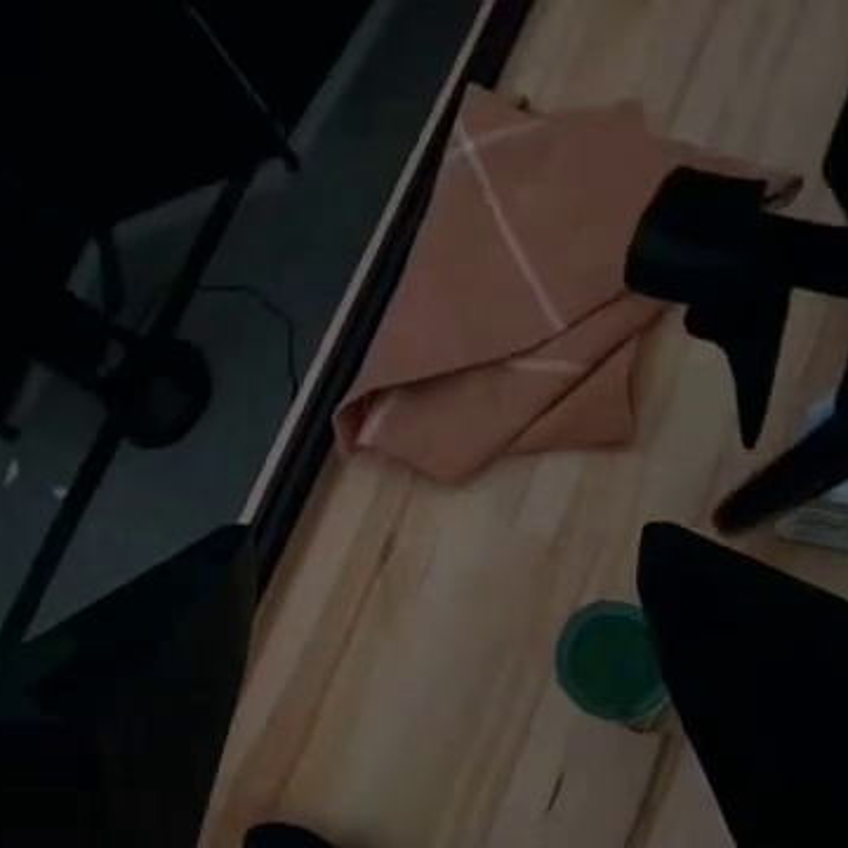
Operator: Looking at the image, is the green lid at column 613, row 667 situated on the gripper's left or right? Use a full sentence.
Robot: In the photo, the green lid at column 613, row 667 is found to the right of the gripper.
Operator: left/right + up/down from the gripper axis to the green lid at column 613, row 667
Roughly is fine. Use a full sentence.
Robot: To line the gripper up with the green lid at column 613, row 667 in its own frame, it should move 8 cm right and 13 cm down.
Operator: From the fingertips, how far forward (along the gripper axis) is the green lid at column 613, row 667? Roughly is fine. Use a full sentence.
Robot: Ignoring sideways offset, the green lid at column 613, row 667 is ahead of the fingertips along the gripper's pointing direction by 15 cm.
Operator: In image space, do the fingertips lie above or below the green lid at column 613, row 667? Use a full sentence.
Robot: The fingertips appear above the green lid at column 613, row 667 in the image.
